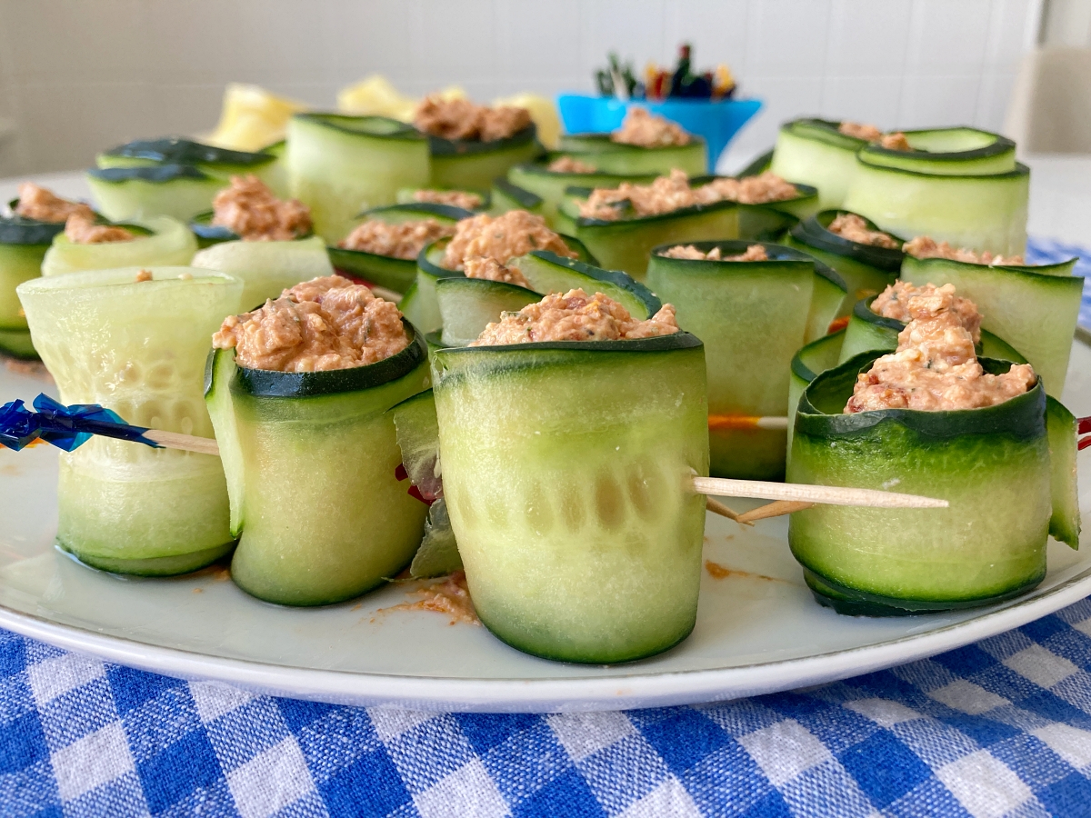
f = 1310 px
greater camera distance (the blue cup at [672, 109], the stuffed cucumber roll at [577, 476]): The blue cup.
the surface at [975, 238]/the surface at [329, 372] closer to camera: The surface at [329, 372].
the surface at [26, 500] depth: 8.7 in.
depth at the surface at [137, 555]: 7.9 in.
